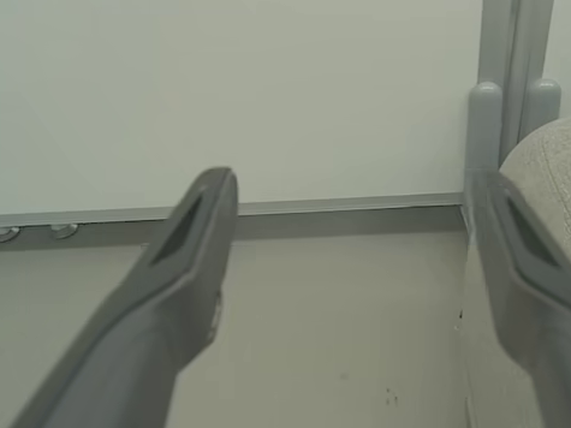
the depth at the spot at x=292, y=423?
a: 33.9 cm
b: 61.6 cm
-> b
How much farther off is the spot at x=293, y=231 than the spot at x=89, y=390?
a: 38.2 cm
b: 77.5 cm
c: 9.3 cm
d: 18.8 cm
-> b
Compute the depth of the spot at x=310, y=269 in camera coordinates.
a: 140.2 cm
b: 78.4 cm
c: 43.8 cm
-> b
How far does the camera sit from the spot at x=391, y=91?
a: 67.0 cm
b: 44.9 cm
-> a
Which one is less deep in the scene, the spot at x=19, y=379 or the spot at x=132, y=333?
a: the spot at x=19, y=379
b: the spot at x=132, y=333
-> b
how far between the spot at x=310, y=269 and the spot at x=292, y=423
a: 10.4 cm
b: 21.7 cm
-> b
